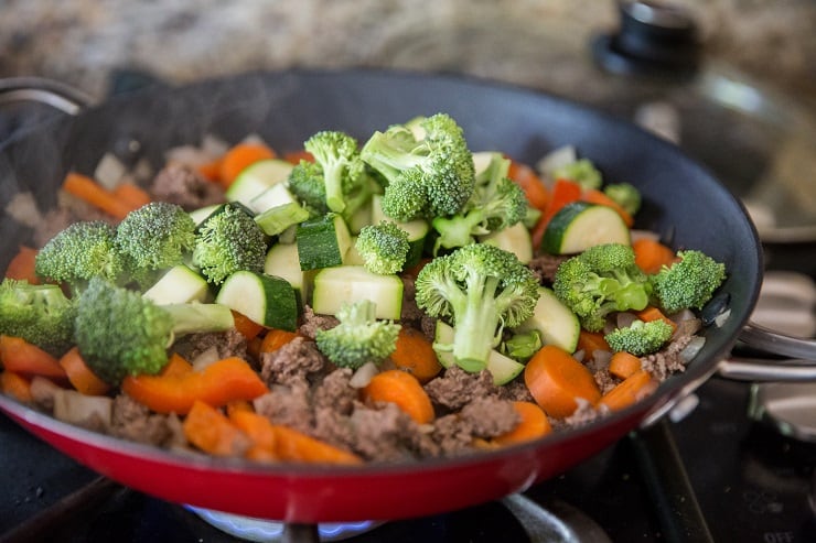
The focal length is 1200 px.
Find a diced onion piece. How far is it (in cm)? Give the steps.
Position in the image: (82, 408)
Endpoints: (54, 403), (111, 413)
Size in pixels = √((111 − 54)² + (413 − 403)²) = 58 px
Physical size ≈ 2.2 cm
Depth = focal length × physical size / size in pixels = 1200 × 2.2 / 58 = 45.5 cm
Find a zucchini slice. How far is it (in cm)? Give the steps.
Position in the image: (356, 290)
Endpoints: (314, 286), (401, 295)
Size in pixels = √((401 − 314)² + (295 − 286)²) = 87 px
Physical size ≈ 3.6 cm
Depth = focal length × physical size / size in pixels = 1200 × 3.6 / 87 = 49.7 cm
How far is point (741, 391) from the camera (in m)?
0.572
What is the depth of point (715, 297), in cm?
51.4
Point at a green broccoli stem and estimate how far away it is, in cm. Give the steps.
Position in the image: (476, 326)
Endpoints: (469, 371), (485, 278)
Size in pixels = √((485 − 469)² + (371 − 278)²) = 94 px
Physical size ≈ 3.8 cm
Depth = focal length × physical size / size in pixels = 1200 × 3.8 / 94 = 48.5 cm
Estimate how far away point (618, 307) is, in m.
0.517
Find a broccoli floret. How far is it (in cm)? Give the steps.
Position in the image: (136, 329)
Endpoints: (74, 334), (233, 321)
Size in pixels = √((233 − 74)² + (334 − 321)²) = 160 px
Physical size ≈ 5.9 cm
Depth = focal length × physical size / size in pixels = 1200 × 5.9 / 160 = 44.2 cm
